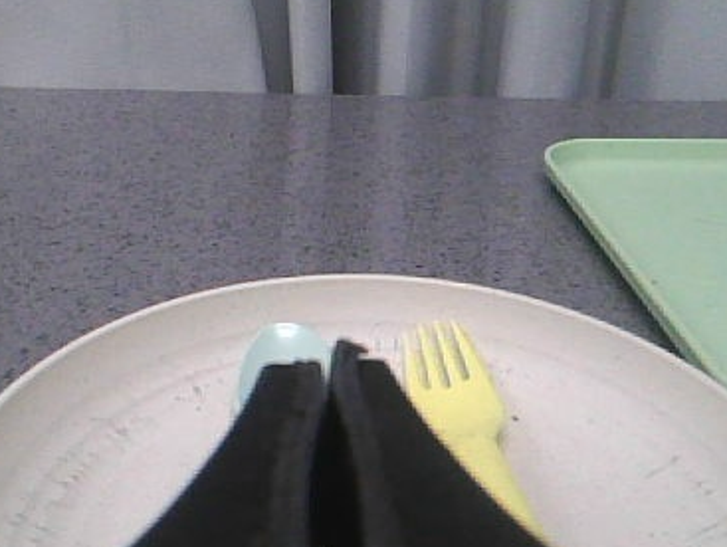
### What's the depth of point (714,498) in this frame?
25.4 cm.

### What's the depth of point (131,94) in this frame?
61.6 cm.

### What's the depth of point (535,409) in this frame?
29.5 cm.

### What's the depth of point (78,88) in this frame?
62.6 cm.

